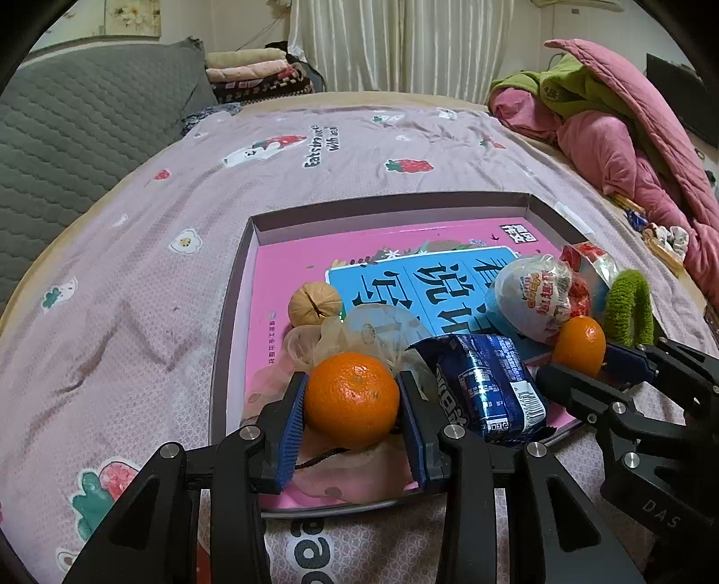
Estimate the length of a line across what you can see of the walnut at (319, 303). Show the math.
True size ~ 3.0 cm
Edge pixels: (288, 306), (341, 301)
Size in pixels = sqrt((341 - 288)**2 + (306 - 301)**2) = 53 px
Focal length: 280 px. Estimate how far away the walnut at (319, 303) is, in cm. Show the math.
Distance = focal length * true size / size in pixels = 280 * 3.0 / 53 = 15.8 cm
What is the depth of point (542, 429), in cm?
9.4
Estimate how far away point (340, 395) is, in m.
0.094
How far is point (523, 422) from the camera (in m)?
0.089
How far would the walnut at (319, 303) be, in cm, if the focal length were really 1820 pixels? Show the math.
Distance = focal length * true size / size in pixels = 1820 * 3.0 / 53 = 103.0 cm
